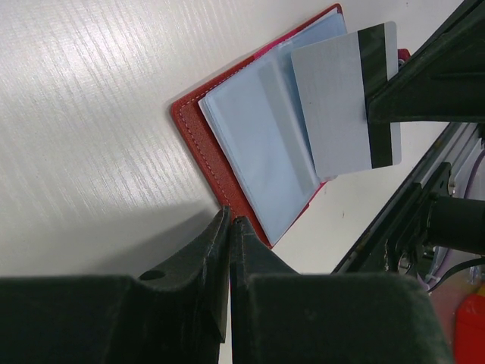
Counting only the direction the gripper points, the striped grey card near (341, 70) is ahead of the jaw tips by 2.9 in.
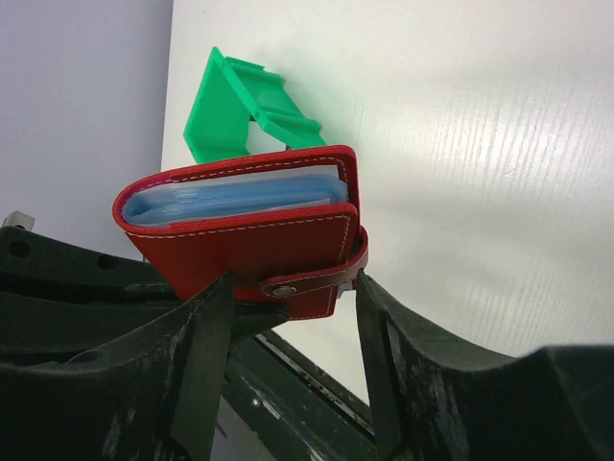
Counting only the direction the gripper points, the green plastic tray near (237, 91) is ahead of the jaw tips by 10.3 in.
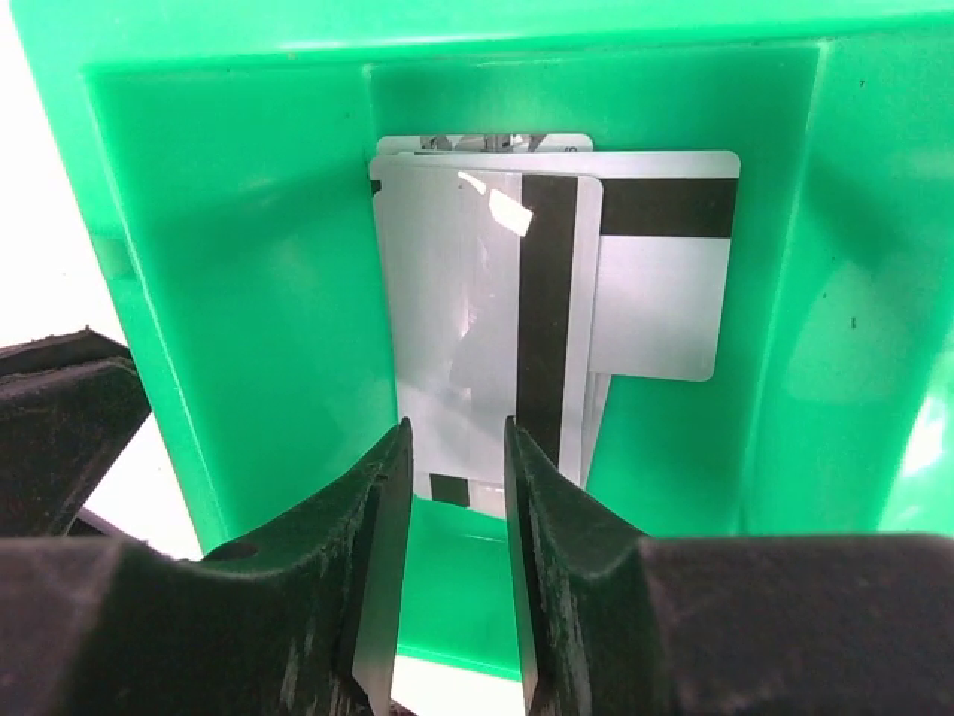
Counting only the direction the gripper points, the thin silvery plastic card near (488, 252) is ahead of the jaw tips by 1.2 in.
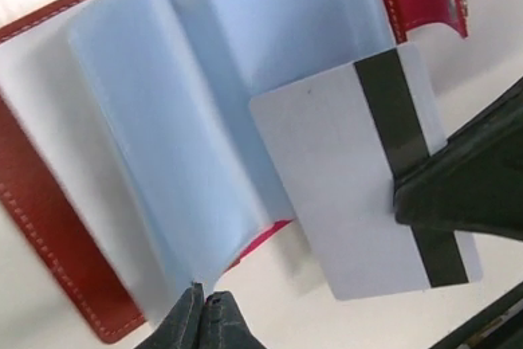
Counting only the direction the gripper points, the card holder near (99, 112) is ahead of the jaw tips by 2.1 in.
